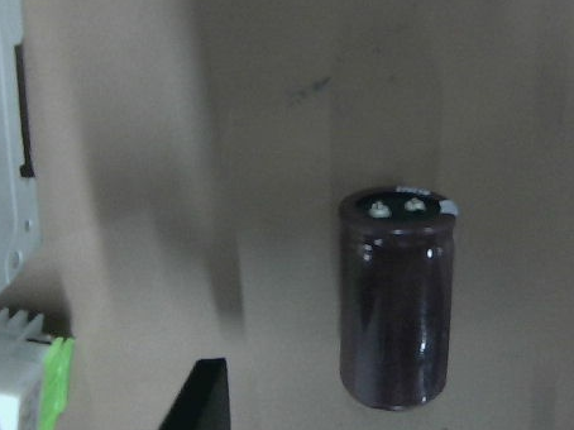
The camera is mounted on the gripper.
Before grasping the capacitor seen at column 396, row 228, what lateral and vertical alignment move is needed?
1: 0.3 centimetres to the left / 4.3 centimetres down
2: 0.3 centimetres to the left / 4.3 centimetres up
Answer: 2
